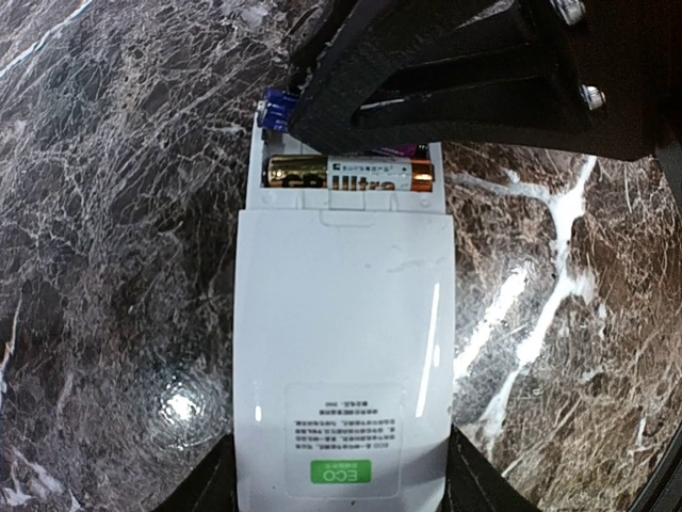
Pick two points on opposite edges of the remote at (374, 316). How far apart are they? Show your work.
Physical size ≈ 5.3 cm
Edge pixels: (233, 316), (454, 316)
Size in pixels = 454 - 233 = 221 px
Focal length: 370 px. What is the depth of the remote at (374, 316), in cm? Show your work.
Distance = focal length * physical size / size in pixels = 370 * 5.3 / 221 = 8.9 cm
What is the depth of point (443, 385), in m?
0.083
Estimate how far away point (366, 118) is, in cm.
7.7
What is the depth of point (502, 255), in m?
0.104
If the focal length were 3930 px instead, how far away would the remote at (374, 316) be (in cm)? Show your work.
Distance = focal length * physical size / size in pixels = 3930 * 5.3 / 221 = 94.2 cm
